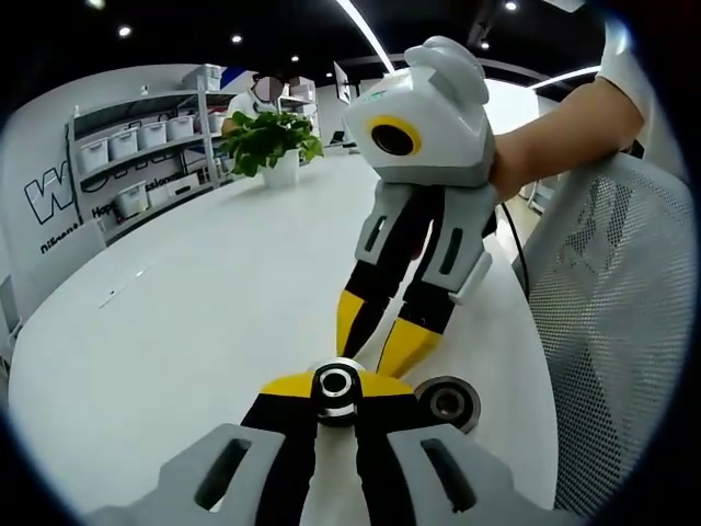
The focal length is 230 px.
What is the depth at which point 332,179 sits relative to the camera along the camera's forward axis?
0.776 metres

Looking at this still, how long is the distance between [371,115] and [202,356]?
8.46 inches

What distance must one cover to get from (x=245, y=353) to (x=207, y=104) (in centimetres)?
333.3

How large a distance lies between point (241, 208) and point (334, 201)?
266 mm

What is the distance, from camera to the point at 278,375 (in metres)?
0.148

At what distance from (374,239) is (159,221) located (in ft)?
2.999

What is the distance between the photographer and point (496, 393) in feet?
0.372

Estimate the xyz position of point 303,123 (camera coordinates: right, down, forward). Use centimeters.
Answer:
(-14.3, -48.8, 66.9)

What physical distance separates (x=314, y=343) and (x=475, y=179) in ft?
0.521

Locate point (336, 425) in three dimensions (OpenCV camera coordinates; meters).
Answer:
(-0.006, 0.094, 0.115)

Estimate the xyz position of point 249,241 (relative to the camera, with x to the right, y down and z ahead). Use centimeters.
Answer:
(-16.2, -4.3, 36.3)

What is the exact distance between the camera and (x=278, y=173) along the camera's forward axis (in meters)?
0.725

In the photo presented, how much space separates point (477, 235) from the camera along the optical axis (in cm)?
10.8

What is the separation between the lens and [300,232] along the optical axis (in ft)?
1.215

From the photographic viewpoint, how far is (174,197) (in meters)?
1.675

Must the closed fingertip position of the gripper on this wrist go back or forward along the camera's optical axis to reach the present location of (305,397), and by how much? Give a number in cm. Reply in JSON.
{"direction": "back", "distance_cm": 3.3}

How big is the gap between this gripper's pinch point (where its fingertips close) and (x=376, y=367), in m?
0.040

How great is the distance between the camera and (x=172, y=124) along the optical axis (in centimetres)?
139.2

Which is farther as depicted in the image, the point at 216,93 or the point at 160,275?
the point at 216,93

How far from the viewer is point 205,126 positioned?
5.623ft

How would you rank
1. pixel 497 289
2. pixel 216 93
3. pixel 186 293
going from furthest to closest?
pixel 216 93 → pixel 186 293 → pixel 497 289

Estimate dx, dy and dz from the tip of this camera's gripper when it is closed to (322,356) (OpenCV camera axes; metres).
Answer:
(-0.021, 0.008, 0.047)

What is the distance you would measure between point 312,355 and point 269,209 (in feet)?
1.428

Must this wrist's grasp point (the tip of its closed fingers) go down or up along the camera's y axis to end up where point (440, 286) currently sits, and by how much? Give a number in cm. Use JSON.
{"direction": "up", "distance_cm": 4.8}

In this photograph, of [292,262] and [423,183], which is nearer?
[423,183]

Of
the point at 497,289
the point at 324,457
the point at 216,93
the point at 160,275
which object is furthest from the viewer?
the point at 216,93

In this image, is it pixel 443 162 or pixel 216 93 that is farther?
pixel 216 93
